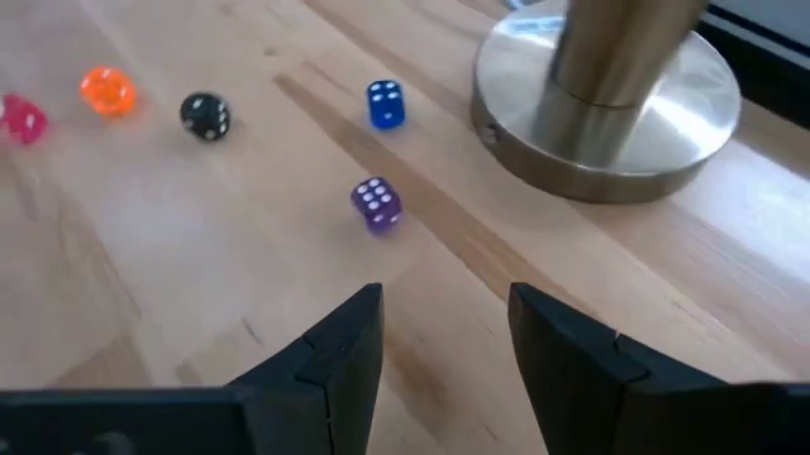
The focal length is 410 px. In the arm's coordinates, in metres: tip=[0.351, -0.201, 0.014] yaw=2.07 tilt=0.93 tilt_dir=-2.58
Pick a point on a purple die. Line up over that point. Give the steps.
Purple die: pixel (375, 197)
Going straight down, the gripper lands at: (454, 327)
Gap right in the picture ≈ -0.025 m
Gap up in the picture ≈ 0.041 m
Picture right, in the arm's axes = (cos(yaw), sin(yaw)) = (cos(2.07), sin(2.07)) = (-0.479, 0.878)
Picture up, in the arm's axes = (-sin(yaw), cos(yaw)) = (-0.878, -0.479)
Move = gap right * picture right + gap up * picture up = -0.025 * (-0.479, 0.878) + 0.041 * (-0.878, -0.479) = (-0.024, -0.042) m
New position = tip + move = (0.351, -0.201) + (-0.024, -0.042) = (0.327, -0.243) m
Distance to move = sqrt((-0.024)^2 + (-0.042)^2) = 0.048 m
Lined up before moving (within 0.02 m)? 0.048 >= 0.02, so no
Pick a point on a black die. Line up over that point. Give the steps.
Black die: pixel (204, 109)
Going straight down, the gripper lands at: (454, 327)
Gap right in the picture ≈ -0.094 m
Gap up in the picture ≈ 0.084 m
Picture right, in the arm's axes = (cos(yaw), sin(yaw)) = (cos(2.07), sin(2.07)) = (-0.479, 0.878)
Picture up, in the arm's axes = (-sin(yaw), cos(yaw)) = (-0.878, -0.479)
Move = gap right * picture right + gap up * picture up = -0.094 * (-0.479, 0.878) + 0.084 * (-0.878, -0.479) = (-0.029, -0.123) m
New position = tip + move = (0.351, -0.201) + (-0.029, -0.123) = (0.322, -0.324) m
Distance to move = sqrt((-0.029)^2 + (-0.123)^2) = 0.126 m
Lined up before moving (within 0.02 m)? 0.126 >= 0.02, so no
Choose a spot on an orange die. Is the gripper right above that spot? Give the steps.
Orange die: pixel (108, 89)
Going straight down, the gripper lands at: (454, 327)
Gap right in the picture ≈ -0.142 m
Gap up in the picture ≈ 0.100 m
Picture right, in the arm's axes = (cos(yaw), sin(yaw)) = (cos(2.07), sin(2.07)) = (-0.479, 0.878)
Picture up, in the arm's axes = (-sin(yaw), cos(yaw)) = (-0.878, -0.479)
Move = gap right * picture right + gap up * picture up = -0.142 * (-0.479, 0.878) + 0.100 * (-0.878, -0.479) = (-0.020, -0.173) m
New position = tip + move = (0.351, -0.201) + (-0.020, -0.173) = (0.331, -0.374) m
Distance to move = sqrt((-0.020)^2 + (-0.173)^2) = 0.174 m
Lined up (within 0.02 m)? 0.174 >= 0.02, so no
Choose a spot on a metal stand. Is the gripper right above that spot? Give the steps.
Metal stand: pixel (605, 114)
Going straight down, the gripper lands at: (454, 327)
Gap right in the picture ≈ 0.059 m
Gap up in the picture ≈ 0.074 m
Picture right, in the arm's axes = (cos(yaw), sin(yaw)) = (cos(2.07), sin(2.07)) = (-0.479, 0.878)
Picture up, in the arm's axes = (-sin(yaw), cos(yaw)) = (-0.878, -0.479)
Move = gap right * picture right + gap up * picture up = 0.059 * (-0.479, 0.878) + 0.074 * (-0.878, -0.479) = (-0.093, 0.016) m
New position = tip + move = (0.351, -0.201) + (-0.093, 0.016) = (0.258, -0.185) m
Distance to move = sqrt((-0.093)^2 + 0.016^2) = 0.094 m
Lined up (within 0.02 m)? 0.094 >= 0.02, so no
